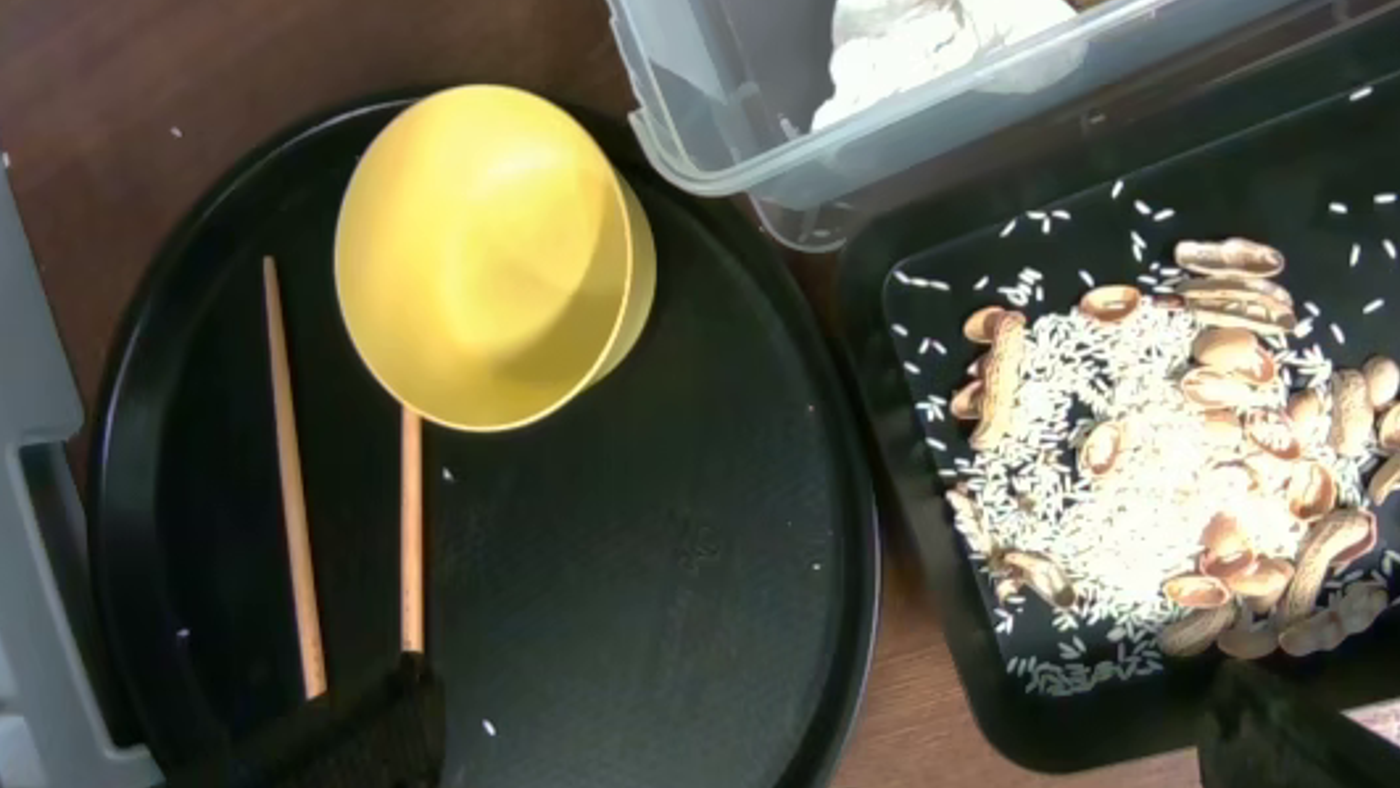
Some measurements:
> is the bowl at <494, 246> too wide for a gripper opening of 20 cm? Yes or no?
No.
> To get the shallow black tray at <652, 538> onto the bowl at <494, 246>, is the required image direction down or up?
Up.
